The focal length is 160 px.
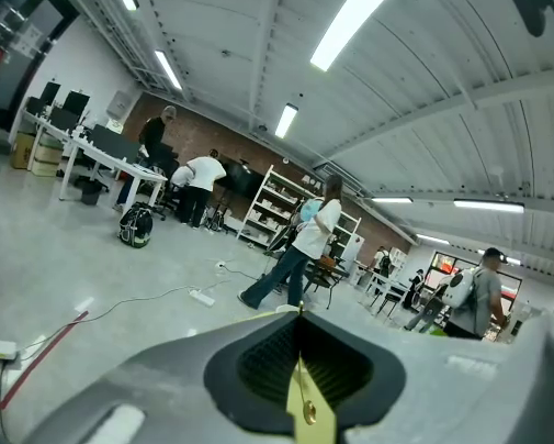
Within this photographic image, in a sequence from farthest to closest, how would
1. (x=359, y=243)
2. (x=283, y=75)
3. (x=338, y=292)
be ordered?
(x=359, y=243) > (x=338, y=292) > (x=283, y=75)

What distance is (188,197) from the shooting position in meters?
3.09

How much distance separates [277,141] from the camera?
4.30 meters

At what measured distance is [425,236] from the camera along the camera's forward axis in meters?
4.05

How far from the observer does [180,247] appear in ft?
6.99

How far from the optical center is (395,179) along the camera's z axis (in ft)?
10.20

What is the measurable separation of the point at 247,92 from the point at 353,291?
5.27 meters

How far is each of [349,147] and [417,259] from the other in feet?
15.00

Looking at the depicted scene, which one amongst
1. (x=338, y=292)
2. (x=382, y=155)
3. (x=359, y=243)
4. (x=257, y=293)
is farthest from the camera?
(x=359, y=243)

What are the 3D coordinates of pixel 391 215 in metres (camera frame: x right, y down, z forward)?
(3.814, -0.220, 4.811)

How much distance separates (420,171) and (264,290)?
3305 mm

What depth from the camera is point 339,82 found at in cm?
172.7

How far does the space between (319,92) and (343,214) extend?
10.396ft

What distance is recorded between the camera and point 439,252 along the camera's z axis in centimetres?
404.2

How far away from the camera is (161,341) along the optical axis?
77.7cm

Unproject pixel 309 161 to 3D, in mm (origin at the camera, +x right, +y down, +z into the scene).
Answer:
(921, -1752, 4514)

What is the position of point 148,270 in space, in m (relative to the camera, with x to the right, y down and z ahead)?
(-1.220, 0.450, 1.342)

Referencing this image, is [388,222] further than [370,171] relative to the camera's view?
Yes

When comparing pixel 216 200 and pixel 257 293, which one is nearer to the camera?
pixel 257 293

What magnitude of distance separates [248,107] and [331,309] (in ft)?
14.89

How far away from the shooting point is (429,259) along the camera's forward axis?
13.192 feet

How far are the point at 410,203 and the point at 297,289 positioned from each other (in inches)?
154.98

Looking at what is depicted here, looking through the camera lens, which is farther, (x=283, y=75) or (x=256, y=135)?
(x=256, y=135)
